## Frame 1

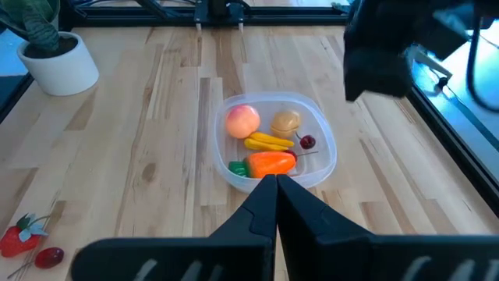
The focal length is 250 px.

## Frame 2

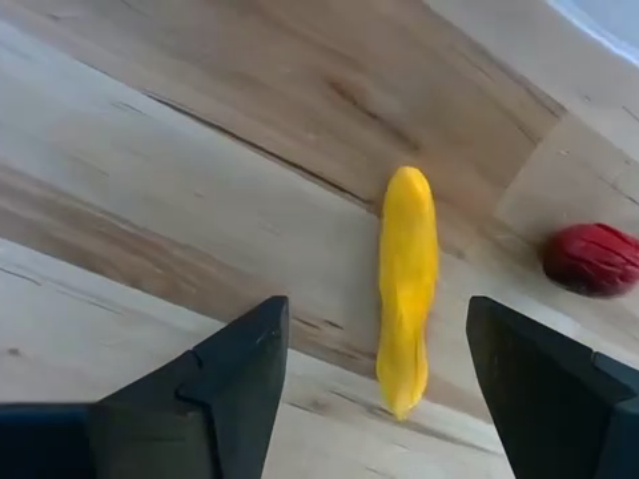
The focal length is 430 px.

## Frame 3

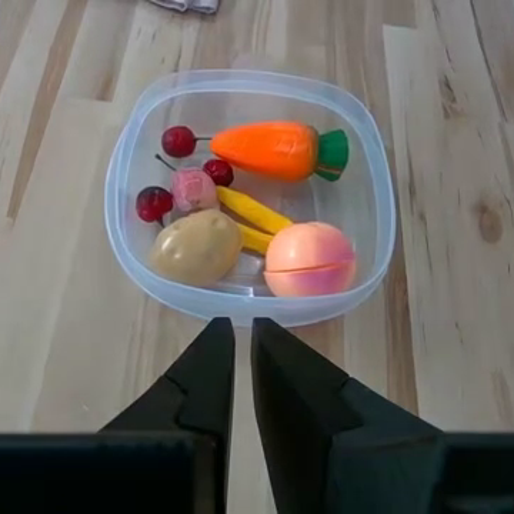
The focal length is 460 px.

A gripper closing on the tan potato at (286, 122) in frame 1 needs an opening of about 41 millimetres.
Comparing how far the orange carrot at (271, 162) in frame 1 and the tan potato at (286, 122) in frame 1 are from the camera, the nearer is the orange carrot.
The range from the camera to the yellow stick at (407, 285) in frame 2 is 105 millimetres.
